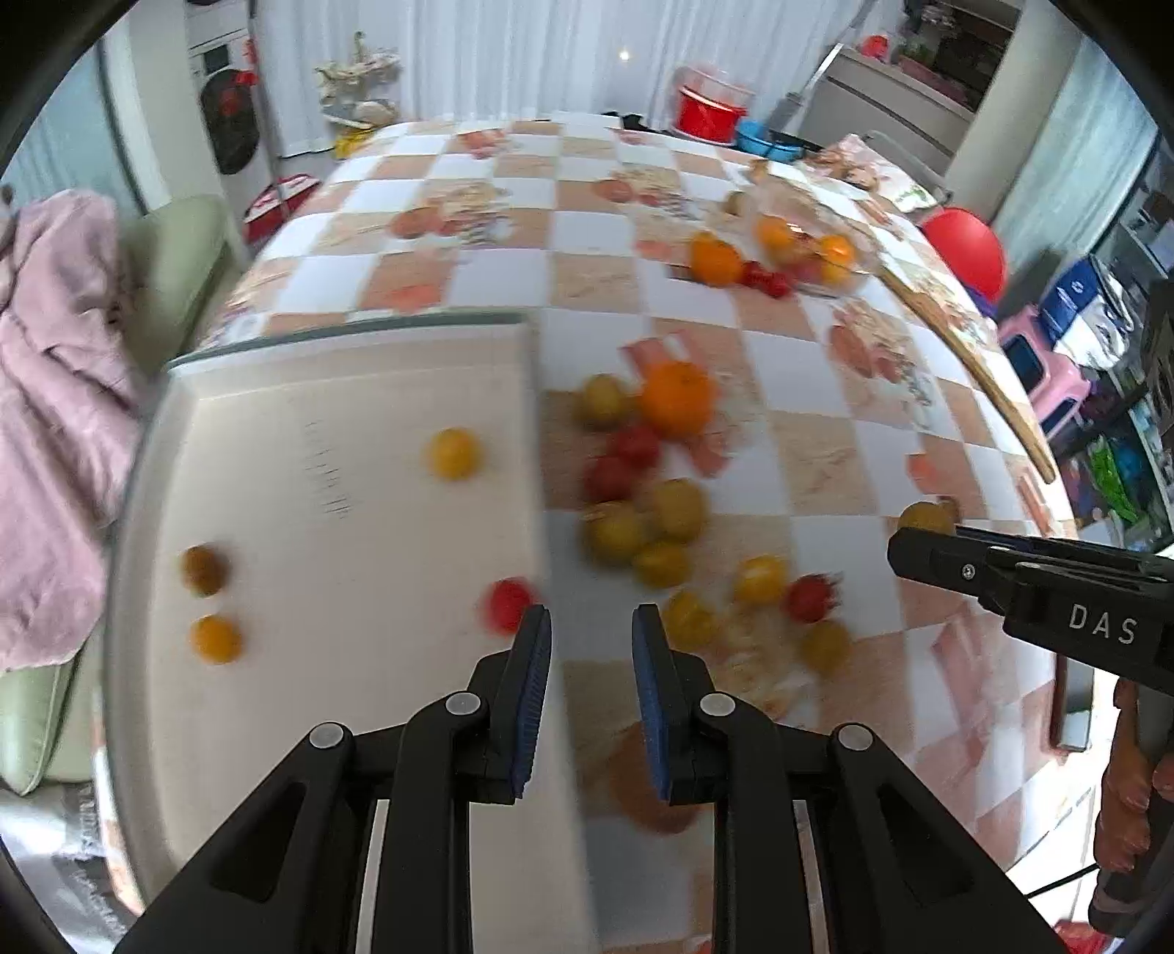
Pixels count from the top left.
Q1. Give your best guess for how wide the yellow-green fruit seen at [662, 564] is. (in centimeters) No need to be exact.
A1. 2

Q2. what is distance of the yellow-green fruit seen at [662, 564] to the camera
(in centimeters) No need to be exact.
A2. 18

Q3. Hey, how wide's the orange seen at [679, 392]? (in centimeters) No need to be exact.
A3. 3

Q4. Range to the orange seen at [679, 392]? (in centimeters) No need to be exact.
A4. 20

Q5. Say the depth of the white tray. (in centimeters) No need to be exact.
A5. 18

